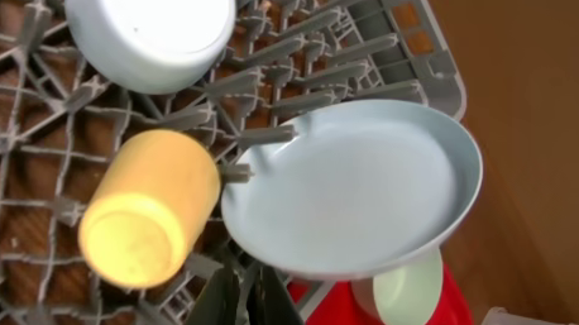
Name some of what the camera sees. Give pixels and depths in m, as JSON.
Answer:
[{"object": "cup", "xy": [149, 225], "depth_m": 0.205}]

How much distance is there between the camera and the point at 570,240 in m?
0.702

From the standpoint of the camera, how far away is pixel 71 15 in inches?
9.80

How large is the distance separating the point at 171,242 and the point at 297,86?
0.258m

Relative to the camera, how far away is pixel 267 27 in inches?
15.51

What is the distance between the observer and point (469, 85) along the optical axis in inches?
24.43

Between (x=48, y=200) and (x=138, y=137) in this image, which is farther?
(x=48, y=200)

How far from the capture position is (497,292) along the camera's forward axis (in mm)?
665

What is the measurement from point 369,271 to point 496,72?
1.486 ft

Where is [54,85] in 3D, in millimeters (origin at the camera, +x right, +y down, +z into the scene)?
(-169, -55, 277)

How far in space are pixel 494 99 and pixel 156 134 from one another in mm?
533

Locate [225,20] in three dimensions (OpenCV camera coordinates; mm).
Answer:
(-44, -98, 276)

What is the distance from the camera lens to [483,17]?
0.542 meters

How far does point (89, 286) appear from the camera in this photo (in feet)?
0.989

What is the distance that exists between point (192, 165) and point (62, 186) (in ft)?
0.404

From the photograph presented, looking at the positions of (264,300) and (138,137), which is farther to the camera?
(138,137)

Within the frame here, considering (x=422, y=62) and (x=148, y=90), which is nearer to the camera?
(x=148, y=90)

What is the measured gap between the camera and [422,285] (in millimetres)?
494
